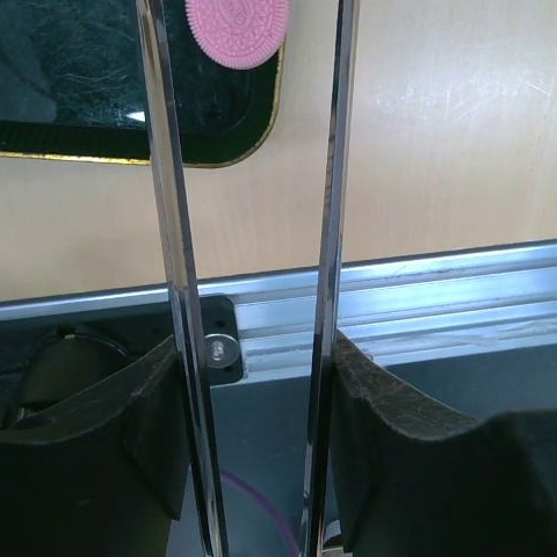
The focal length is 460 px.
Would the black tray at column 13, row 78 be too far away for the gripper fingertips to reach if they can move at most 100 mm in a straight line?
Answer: Yes
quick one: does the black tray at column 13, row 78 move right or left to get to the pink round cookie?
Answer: Right
